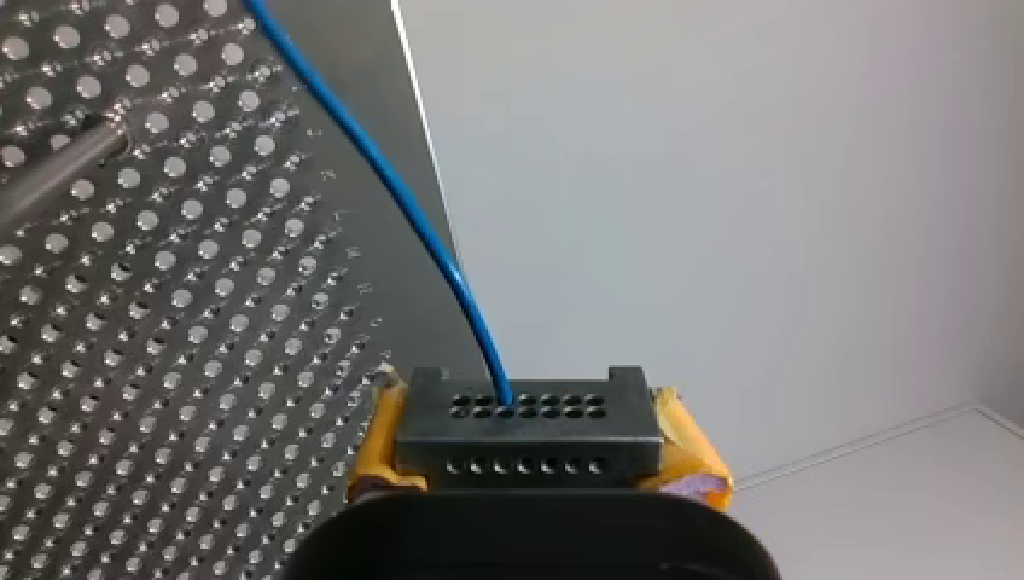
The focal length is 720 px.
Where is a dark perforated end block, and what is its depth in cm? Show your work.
Pixel: (527, 424)
Edge pixels: (397, 428), (658, 428)
Size in the image = 658 − 397 = 261 px
Physical size ≈ 4.0 cm
Distance from the camera = focal length × physical size ÷ size in the image = 720 × 4.0 ÷ 261 = 11.0 cm
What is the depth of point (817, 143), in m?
1.154
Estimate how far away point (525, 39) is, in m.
0.943
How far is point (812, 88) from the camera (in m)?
1.114
